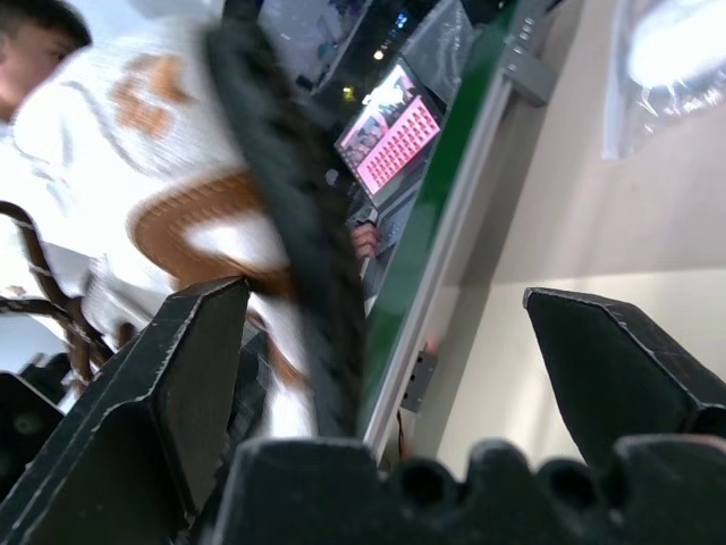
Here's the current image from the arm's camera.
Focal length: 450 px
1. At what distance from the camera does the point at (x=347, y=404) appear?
11.5 cm
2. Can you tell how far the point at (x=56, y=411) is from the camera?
17.9 cm
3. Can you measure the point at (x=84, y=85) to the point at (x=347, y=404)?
9.5 cm
